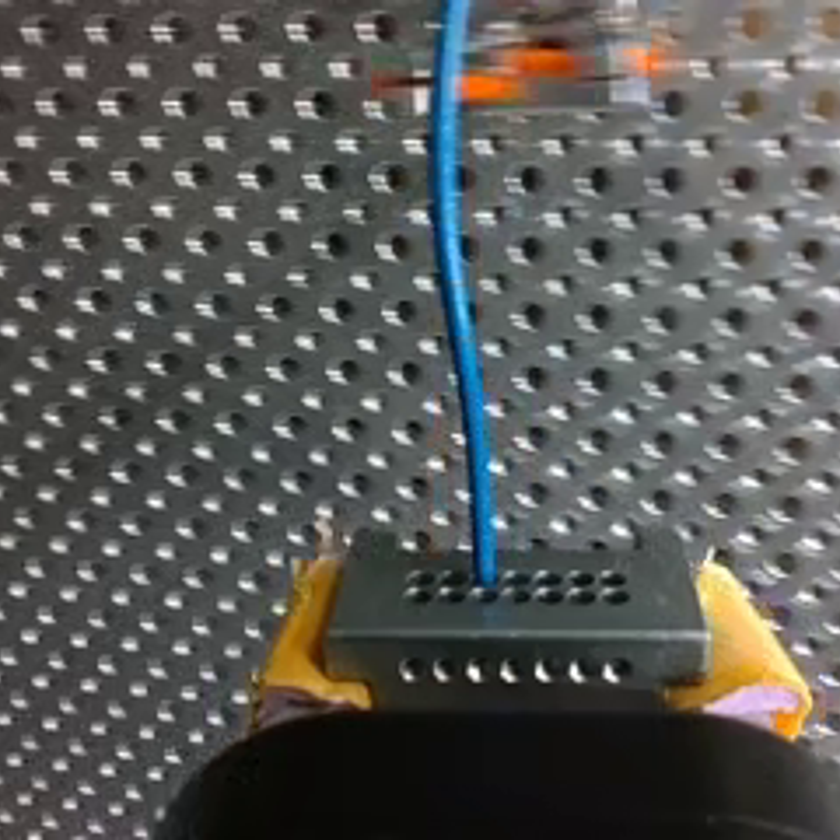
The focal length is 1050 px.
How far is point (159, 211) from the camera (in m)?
0.323
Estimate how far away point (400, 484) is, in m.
0.349
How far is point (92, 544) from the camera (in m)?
0.375
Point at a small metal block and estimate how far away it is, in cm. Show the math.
Location: (586, 621)
Opposite edges: (334, 617), (701, 617)
Apparent size = 701 − 334 = 367 px
True size ≈ 4.0 cm
Depth = focal length × true size / apparent size = 1050 × 4.0 / 367 = 11.4 cm
